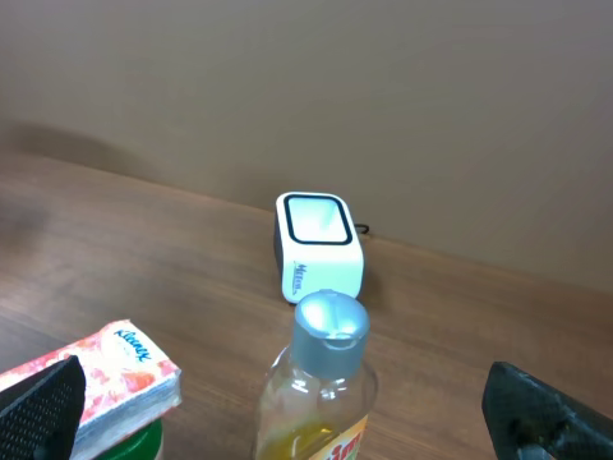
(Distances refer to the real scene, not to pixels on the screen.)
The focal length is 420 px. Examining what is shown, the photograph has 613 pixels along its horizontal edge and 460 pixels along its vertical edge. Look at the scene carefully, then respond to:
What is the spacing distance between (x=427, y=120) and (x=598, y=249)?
0.914 ft

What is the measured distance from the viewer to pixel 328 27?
556mm

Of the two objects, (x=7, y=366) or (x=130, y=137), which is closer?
(x=7, y=366)

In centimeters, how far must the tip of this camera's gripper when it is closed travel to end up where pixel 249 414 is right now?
24.7

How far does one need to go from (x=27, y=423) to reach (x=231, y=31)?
2.038 ft

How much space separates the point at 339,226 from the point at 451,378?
0.195 meters

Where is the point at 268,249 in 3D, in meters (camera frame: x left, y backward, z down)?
(0.052, -0.563, 0.027)

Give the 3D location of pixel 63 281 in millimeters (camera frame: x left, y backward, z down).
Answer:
(265, -434, 56)

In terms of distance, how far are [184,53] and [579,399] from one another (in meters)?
0.659

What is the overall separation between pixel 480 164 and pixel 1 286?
1.924 ft

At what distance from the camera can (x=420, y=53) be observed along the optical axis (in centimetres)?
53.4

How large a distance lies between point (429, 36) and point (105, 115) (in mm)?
554

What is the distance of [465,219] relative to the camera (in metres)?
0.595

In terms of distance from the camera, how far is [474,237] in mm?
601

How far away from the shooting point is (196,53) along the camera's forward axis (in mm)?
627

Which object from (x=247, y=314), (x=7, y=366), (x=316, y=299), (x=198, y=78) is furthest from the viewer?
(x=198, y=78)

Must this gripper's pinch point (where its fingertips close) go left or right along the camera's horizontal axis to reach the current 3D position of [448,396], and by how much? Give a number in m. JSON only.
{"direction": "right", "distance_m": 0.127}

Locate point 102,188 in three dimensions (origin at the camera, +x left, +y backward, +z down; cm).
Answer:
(34.7, -68.5, -7.1)

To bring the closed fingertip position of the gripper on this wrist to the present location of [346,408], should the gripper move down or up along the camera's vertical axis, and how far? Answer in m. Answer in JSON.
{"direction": "down", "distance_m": 0.042}

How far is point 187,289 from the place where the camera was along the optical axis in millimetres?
453

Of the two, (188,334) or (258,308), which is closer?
(188,334)

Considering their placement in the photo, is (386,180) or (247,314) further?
(386,180)

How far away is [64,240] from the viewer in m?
0.514

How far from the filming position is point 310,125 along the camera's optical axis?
2.016 feet

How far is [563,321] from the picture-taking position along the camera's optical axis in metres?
0.494

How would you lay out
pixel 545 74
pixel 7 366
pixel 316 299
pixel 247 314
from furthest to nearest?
pixel 545 74
pixel 247 314
pixel 7 366
pixel 316 299

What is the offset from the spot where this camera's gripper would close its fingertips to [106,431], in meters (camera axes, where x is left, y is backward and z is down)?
(0.083, -0.083, 0.054)
